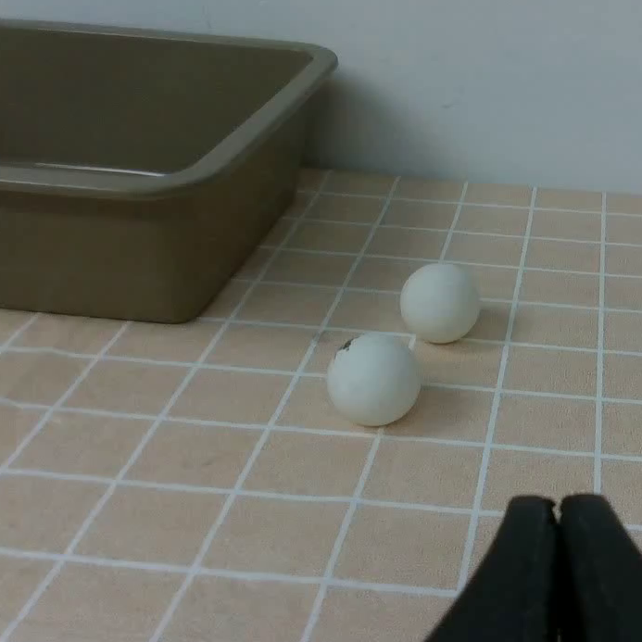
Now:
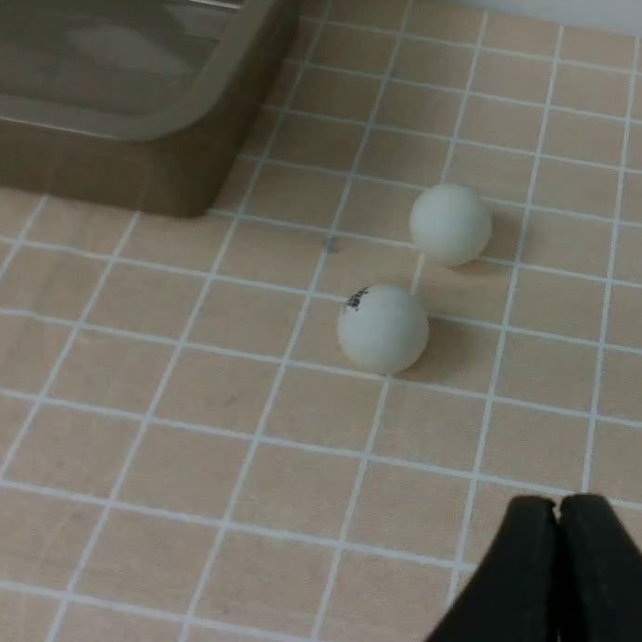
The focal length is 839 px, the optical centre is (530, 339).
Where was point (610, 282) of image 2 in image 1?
[602, 351]
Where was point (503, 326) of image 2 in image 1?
[497, 389]
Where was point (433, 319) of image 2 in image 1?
[424, 386]
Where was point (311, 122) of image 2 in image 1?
[303, 256]
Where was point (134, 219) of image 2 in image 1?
[124, 327]
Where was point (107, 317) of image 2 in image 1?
[86, 401]
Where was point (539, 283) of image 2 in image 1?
[529, 356]
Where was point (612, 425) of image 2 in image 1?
[619, 462]
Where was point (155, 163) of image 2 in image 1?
[152, 241]
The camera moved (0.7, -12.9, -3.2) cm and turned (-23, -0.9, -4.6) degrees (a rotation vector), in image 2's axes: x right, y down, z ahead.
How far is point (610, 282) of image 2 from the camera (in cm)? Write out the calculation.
Match in image 1: (602, 351)
Lens distortion: small
Without the rotation = (602, 351) rotated by (23, 0.9, 4.6) degrees = (635, 4)
Parallax in y = 4 − 282 = -278 px
Pixels from centre = 4 − 339 = -335 px
Depth = (focal length × move down − pixels from centre × move ahead) / parallax = (839 × (-12.9) − (-335) × (-3.2)) / (-278) = (-10823.1 − 1072) / (-278) = -11895.1 / (-278) = 42.8 cm
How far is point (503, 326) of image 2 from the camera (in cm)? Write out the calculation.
Match in image 1: (497, 389)
Lens distortion: small
Without the rotation = (497, 389) rotated by (23, 0.9, 4.6) degrees = (519, 38)
Parallax in y = 38 − 326 = -288 px
Pixels from centre = 38 − 339 = -301 px
Depth = (focal length × move down − pixels from centre × move ahead) / parallax = (839 × (-12.9) − (-301) × (-3.2)) / (-288) = (-10823.1 − 963.2) / (-288) = -11786.3 / (-288) = 40.9 cm
